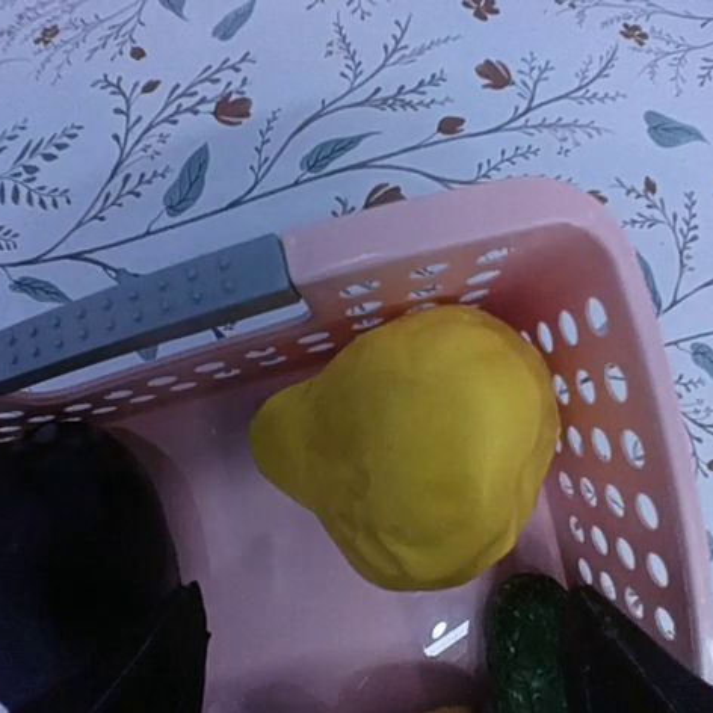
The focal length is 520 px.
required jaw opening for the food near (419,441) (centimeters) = 6.5
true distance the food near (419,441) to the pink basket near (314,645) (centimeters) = 10.7
